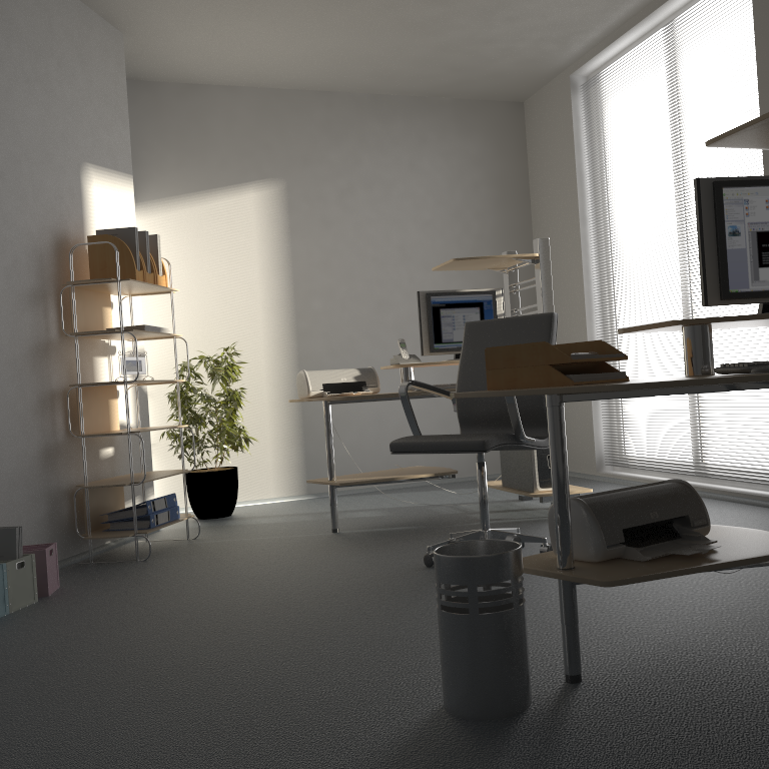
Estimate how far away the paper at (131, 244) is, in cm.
458.9
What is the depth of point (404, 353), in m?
5.069
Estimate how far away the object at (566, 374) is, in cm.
237.2
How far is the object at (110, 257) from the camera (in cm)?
456.9
